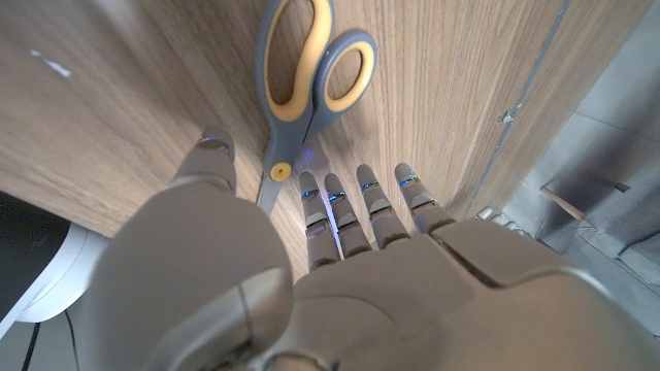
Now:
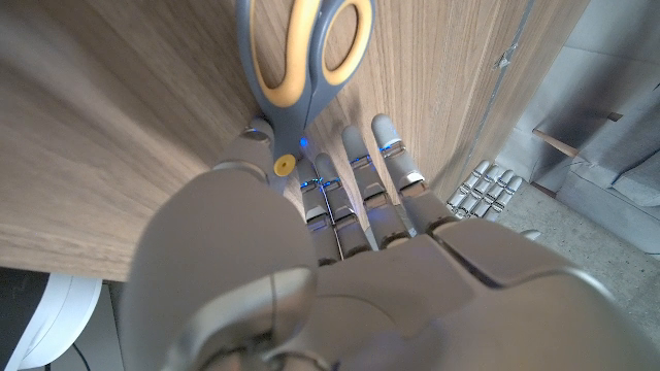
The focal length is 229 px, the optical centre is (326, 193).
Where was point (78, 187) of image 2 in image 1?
[118, 158]
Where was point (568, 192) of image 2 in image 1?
[574, 255]
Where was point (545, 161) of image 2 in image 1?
[551, 220]
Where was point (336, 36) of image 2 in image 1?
[342, 73]
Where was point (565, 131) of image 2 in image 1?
[573, 193]
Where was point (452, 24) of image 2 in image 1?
[454, 78]
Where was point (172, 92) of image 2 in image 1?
[205, 98]
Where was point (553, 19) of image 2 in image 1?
[560, 86]
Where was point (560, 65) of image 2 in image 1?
[570, 129]
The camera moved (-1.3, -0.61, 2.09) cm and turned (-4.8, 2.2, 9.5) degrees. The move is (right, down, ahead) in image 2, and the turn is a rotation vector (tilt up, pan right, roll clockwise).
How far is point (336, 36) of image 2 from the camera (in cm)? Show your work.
Match in image 1: (342, 73)
Lens distortion: small, but non-square pixels can throw off triangulation
Depth by eye ~ 13.9 cm
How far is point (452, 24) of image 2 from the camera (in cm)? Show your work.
Match in image 1: (454, 78)
Lens distortion: small, but non-square pixels can throw off triangulation
Depth by eye ~ 20.8 cm
